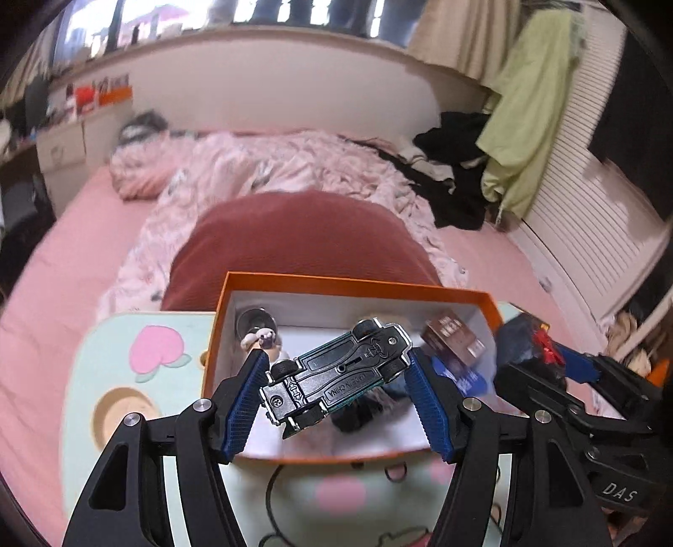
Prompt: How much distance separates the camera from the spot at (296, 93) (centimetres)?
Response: Roughly 92.5 cm from the viewpoint.

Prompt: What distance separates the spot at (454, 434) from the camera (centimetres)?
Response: Depth: 6.4 cm.

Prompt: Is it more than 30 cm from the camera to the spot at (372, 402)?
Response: no

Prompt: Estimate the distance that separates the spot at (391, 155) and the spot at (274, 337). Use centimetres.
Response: Roughly 111.9 cm in a straight line.

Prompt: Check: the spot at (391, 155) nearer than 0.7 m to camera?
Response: no

